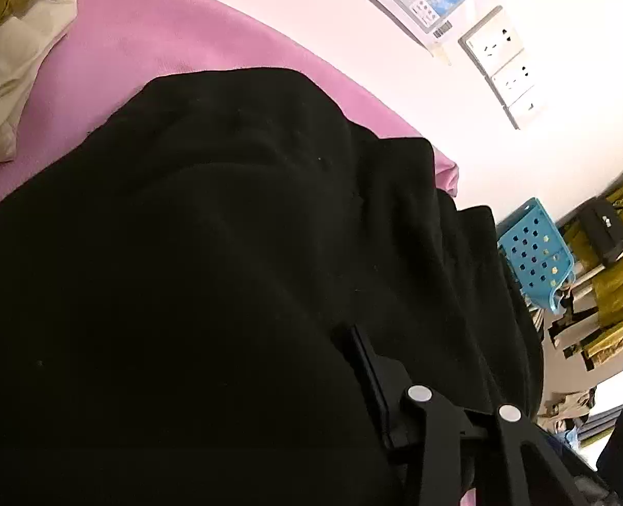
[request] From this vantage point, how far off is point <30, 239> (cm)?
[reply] About 7.1 cm
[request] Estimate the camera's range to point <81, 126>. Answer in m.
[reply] About 0.133 m
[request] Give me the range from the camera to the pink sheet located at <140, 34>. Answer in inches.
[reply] About 7.9 in
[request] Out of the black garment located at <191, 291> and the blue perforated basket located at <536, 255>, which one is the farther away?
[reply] The blue perforated basket
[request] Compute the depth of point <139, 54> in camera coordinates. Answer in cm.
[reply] About 18.9 cm
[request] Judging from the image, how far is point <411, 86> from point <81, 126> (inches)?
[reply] About 14.5 in
